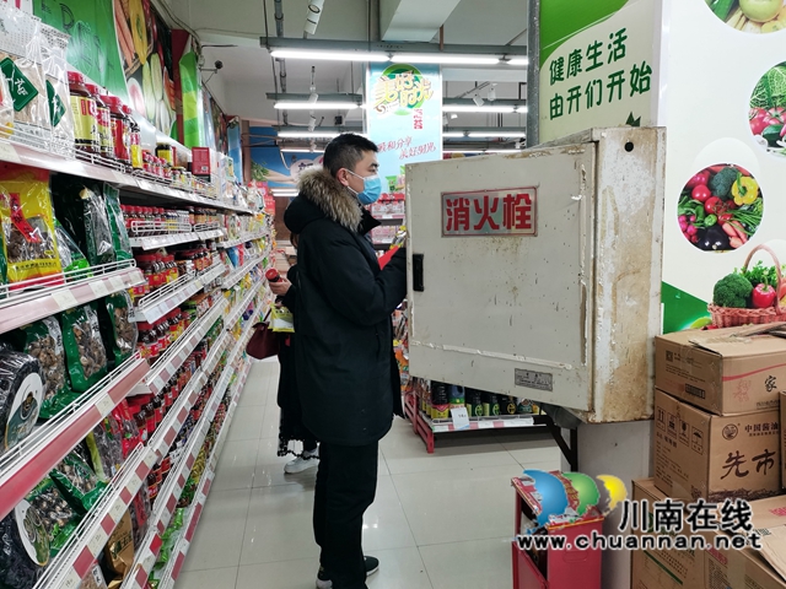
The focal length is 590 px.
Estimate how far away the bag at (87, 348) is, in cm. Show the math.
Edge pixels: (75, 307), (92, 386)
Physical span ≈ 25.8 cm
Apparent span = sqrt((92 - 75)^2 + (386 - 307)^2) = 81 px
Distance = focal length * physical span / apparent span = 590 * 25.8 / 81 = 187.9 cm
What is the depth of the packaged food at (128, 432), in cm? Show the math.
Edge pixels: (119, 402), (133, 450)
Physical span ≈ 18.5 cm
Apparent span = sqrt((133 - 119)^2 + (450 - 402)^2) = 50 px
Distance = focal length * physical span / apparent span = 590 * 18.5 / 50 = 218.3 cm
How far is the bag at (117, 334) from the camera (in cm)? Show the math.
Edge pixels: (109, 295), (123, 361)
Physical span ≈ 25.1 cm
Apparent span = sqrt((123 - 109)^2 + (361 - 295)^2) = 67 px
Distance = focal length * physical span / apparent span = 590 * 25.1 / 67 = 221.0 cm
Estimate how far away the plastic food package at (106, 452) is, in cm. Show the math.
Edge pixels: (98, 423), (113, 476)
Physical span ≈ 16.0 cm
Apparent span = sqrt((113 - 98)^2 + (476 - 423)^2) = 55 px
Distance = focal length * physical span / apparent span = 590 * 16.0 / 55 = 171.6 cm
